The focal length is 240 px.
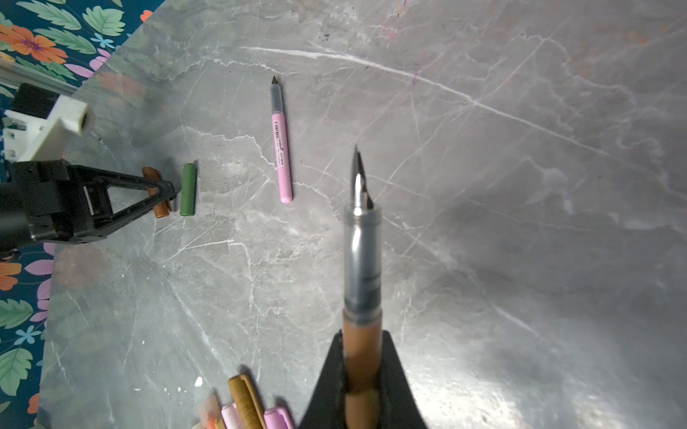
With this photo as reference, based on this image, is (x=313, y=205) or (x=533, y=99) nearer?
(x=533, y=99)

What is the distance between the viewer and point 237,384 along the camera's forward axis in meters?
0.210

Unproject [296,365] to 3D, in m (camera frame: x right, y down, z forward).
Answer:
(-0.052, 0.123, 0.198)

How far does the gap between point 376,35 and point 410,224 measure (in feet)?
0.492

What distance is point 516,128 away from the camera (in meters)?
0.147

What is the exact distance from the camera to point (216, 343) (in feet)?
0.796

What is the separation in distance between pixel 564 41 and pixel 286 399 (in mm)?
308

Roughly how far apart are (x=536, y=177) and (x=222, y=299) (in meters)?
0.286

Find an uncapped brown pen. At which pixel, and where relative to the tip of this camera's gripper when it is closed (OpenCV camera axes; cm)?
[362, 260], offset (0.2, -3.7, -3.1)

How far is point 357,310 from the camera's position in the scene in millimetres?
65

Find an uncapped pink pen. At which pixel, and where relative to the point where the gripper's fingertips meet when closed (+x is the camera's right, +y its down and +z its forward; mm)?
[282, 156], offset (-69, -94, 124)

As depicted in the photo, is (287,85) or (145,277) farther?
(145,277)

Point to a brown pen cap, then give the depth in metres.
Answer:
[158, 209], 0.286 metres

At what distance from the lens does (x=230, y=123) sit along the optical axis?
0.896 ft

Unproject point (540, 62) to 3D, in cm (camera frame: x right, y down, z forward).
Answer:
(11.0, -8.3, 14.5)

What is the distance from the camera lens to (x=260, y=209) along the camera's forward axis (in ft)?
0.775

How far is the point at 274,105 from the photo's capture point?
229 millimetres

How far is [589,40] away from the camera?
13.6 cm

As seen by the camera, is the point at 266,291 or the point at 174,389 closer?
the point at 266,291

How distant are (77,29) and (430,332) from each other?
0.757 m
